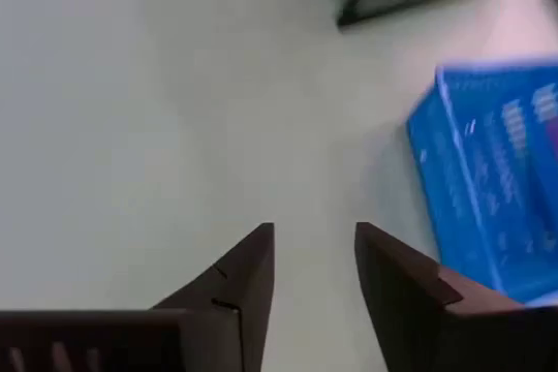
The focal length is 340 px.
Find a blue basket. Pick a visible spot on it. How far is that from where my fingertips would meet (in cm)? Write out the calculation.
Where the fingertips would meet: at (324, 241), depth ~ 10.9 cm
Blue basket: at (510, 186), depth ~ 26.4 cm
Ahead = object depth - fingertip depth = 26.4 - 10.9 = 15.5 cm
Right of the fingertips ~ 16.3 cm
Down from the fingertips ~ -1.7 cm
Straight-line distance = sqrt(ahead**2 + right**2 + down**2) = sqrt(15.5**2 + 16.3**2 + (-1.7)**2) = 22.6 cm
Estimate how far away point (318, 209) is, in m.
0.233
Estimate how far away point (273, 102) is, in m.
0.241
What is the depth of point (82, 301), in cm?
18.9
